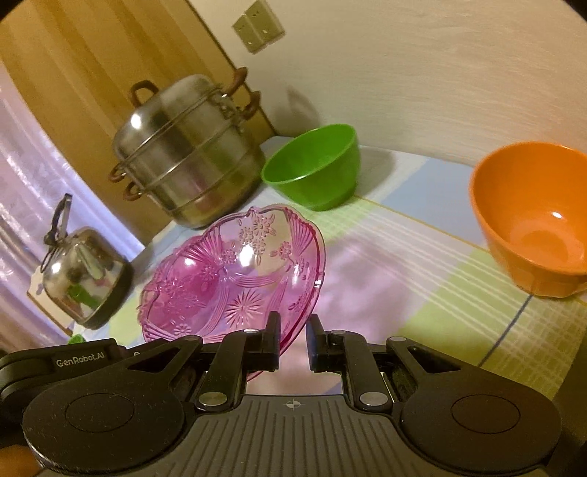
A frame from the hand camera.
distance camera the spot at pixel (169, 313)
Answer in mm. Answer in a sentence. It's roughly 205 mm from the lens.
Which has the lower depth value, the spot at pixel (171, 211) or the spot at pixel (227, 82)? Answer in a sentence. The spot at pixel (171, 211) is closer to the camera.
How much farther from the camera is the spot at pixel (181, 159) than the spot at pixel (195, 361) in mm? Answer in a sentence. The gap is 362 mm.
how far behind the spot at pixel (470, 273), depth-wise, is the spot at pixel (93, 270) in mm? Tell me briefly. Around 270 mm, I think.
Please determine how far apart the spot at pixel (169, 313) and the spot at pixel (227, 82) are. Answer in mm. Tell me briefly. 679 mm
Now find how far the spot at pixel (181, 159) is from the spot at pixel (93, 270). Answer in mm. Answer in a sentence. I get 313 mm.
